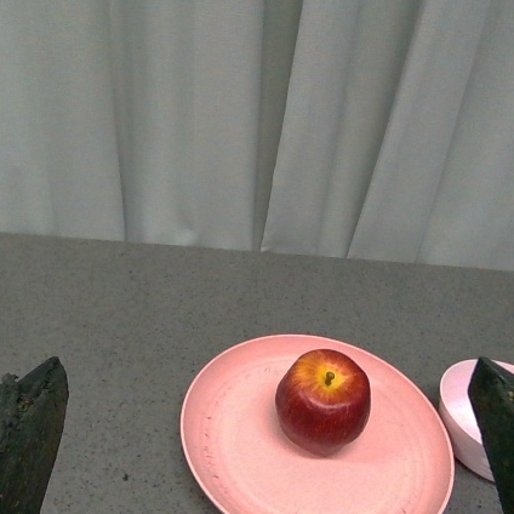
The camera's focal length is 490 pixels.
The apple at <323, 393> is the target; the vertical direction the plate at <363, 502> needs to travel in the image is up.
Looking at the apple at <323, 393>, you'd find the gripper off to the left in this shot.
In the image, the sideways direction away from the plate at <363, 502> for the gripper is left.
